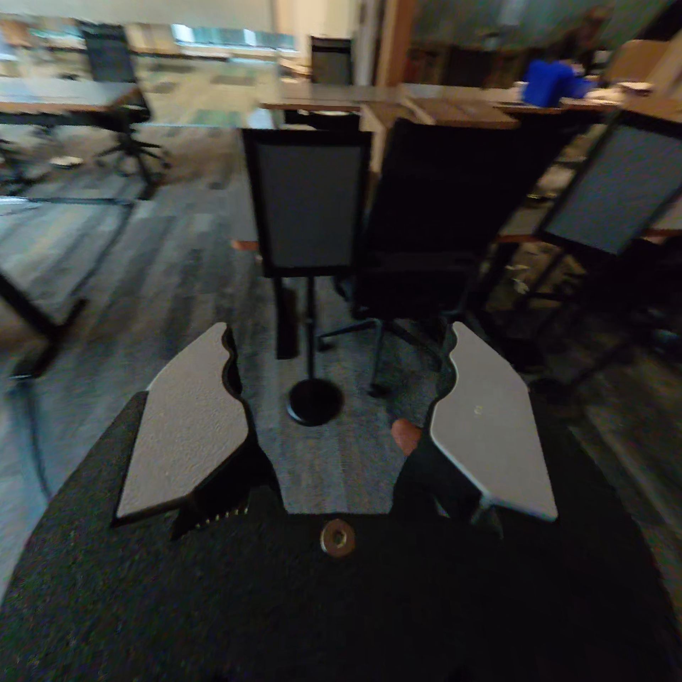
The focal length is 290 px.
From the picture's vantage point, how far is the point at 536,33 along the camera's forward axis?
3707 mm

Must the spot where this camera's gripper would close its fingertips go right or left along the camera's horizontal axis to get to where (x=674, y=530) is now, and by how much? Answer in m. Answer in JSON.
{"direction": "right", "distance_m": 1.294}

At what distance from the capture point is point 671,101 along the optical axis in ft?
4.629

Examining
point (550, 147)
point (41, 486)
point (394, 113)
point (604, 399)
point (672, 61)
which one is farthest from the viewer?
point (672, 61)

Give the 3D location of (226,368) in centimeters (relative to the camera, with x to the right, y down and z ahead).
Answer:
(-3.8, 0.9, 9.4)

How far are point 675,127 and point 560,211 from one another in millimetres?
235

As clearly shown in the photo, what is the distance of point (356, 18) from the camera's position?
10.841ft

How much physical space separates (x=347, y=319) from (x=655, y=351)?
1850 millimetres

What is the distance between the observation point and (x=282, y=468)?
1168 mm

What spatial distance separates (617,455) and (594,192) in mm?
1206

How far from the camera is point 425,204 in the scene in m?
0.755

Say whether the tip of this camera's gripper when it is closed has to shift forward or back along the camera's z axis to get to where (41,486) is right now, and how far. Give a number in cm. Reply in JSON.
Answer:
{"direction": "forward", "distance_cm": 93.2}

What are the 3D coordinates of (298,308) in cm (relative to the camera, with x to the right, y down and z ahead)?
(-26.4, -20.5, 178.2)

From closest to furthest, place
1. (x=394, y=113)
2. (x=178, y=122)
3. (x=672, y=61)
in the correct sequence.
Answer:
(x=394, y=113)
(x=672, y=61)
(x=178, y=122)

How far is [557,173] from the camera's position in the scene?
1.180m

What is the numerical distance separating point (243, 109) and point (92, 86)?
2.919 m

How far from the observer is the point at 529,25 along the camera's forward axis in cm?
365.1

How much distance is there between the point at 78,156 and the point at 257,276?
2.890 m

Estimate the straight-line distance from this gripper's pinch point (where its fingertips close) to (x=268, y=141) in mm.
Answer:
537

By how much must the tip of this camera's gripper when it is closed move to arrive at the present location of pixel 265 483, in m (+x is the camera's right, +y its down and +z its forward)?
(-0.146, 0.288, 0.415)

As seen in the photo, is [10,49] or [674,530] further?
[10,49]

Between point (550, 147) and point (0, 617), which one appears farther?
point (550, 147)

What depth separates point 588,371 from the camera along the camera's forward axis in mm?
1260

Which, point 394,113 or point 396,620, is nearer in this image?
point 396,620

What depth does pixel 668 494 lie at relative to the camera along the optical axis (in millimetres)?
1195

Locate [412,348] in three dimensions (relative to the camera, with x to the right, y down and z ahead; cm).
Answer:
(40.4, 4.1, 161.4)

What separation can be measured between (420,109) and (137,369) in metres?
1.619
